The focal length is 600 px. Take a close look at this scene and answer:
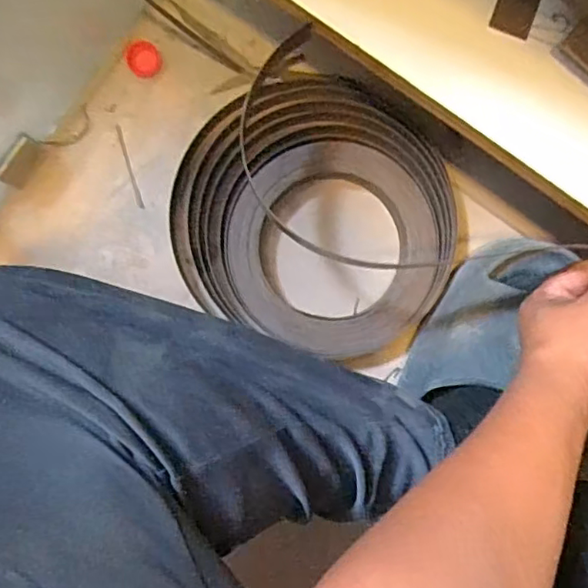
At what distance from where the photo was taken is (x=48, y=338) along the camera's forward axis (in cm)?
23.8

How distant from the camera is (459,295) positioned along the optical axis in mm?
524

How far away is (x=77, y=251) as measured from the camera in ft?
1.73

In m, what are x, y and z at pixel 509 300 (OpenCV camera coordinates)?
(0.181, 0.005, 0.507)

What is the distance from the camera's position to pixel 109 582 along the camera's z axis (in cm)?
21.9

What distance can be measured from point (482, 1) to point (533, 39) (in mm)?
45

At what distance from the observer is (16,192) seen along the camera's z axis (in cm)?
53.6

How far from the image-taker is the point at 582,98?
1.400 ft

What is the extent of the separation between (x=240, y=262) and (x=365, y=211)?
4.99 inches

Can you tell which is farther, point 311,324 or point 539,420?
point 311,324

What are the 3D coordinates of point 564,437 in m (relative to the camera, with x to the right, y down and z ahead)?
(0.160, 0.085, 0.356)

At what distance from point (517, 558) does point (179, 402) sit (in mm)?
174

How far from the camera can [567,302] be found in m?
0.42

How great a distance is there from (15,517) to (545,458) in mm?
269

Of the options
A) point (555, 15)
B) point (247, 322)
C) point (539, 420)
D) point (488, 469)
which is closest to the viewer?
point (488, 469)

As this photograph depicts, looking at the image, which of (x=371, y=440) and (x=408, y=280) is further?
(x=408, y=280)

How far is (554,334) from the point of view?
1.338ft

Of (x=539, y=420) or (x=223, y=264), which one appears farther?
(x=223, y=264)

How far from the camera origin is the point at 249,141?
50.9 cm

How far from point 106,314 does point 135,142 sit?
314mm

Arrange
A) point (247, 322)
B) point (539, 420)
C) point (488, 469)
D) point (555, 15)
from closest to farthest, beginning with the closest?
point (488, 469) → point (539, 420) → point (555, 15) → point (247, 322)

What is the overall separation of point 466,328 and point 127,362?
323mm

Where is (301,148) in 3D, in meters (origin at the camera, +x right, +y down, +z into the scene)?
(0.006, -0.125, 0.517)
